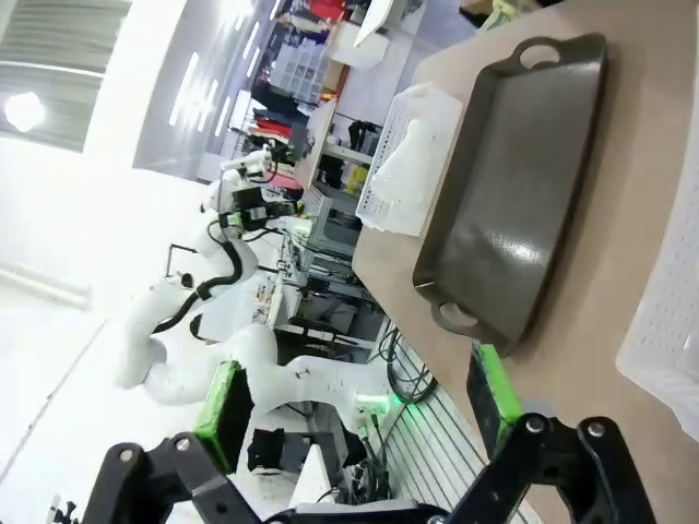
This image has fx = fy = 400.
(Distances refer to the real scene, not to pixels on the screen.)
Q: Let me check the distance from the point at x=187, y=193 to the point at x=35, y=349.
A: 2359 millimeters.
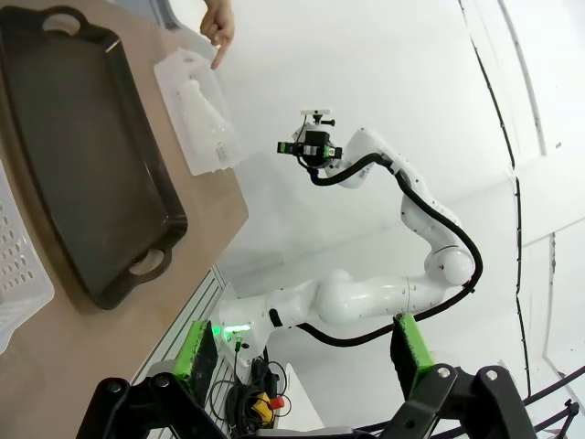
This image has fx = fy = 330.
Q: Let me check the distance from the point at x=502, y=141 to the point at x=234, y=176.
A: 1421 millimeters.
